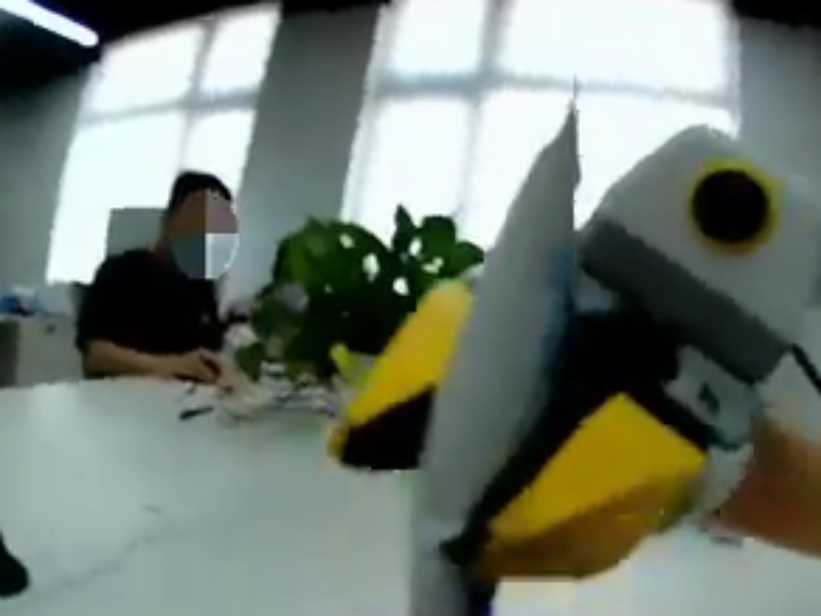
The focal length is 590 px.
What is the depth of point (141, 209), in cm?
271.4
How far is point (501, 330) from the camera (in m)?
0.077
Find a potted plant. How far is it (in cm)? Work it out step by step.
Pixel: (347, 288)
Edge pixels: (245, 372), (418, 220)
Size in the image = √((418 - 245)² + (372 - 220)²) = 230 px
Physical size ≈ 36.9 cm
Depth = focal length · physical size / size in the image = 590 · 36.9 / 230 = 94.7 cm
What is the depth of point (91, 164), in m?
3.266
